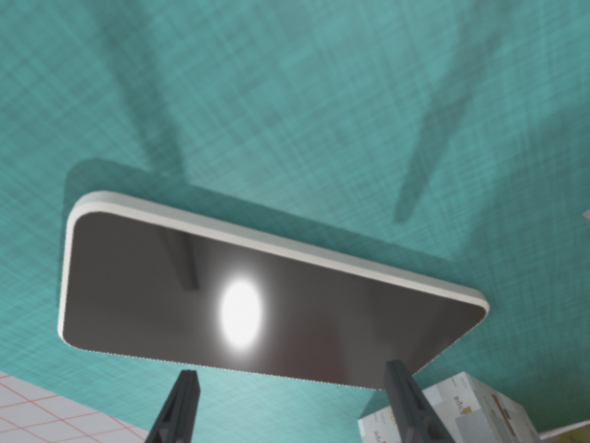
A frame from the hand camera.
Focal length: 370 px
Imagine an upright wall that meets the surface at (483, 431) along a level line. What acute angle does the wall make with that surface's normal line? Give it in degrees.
90
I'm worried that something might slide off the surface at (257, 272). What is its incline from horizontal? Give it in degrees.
0
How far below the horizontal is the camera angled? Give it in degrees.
49
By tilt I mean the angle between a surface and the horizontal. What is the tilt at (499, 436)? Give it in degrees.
89
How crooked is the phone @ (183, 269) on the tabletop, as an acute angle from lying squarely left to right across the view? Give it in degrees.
25
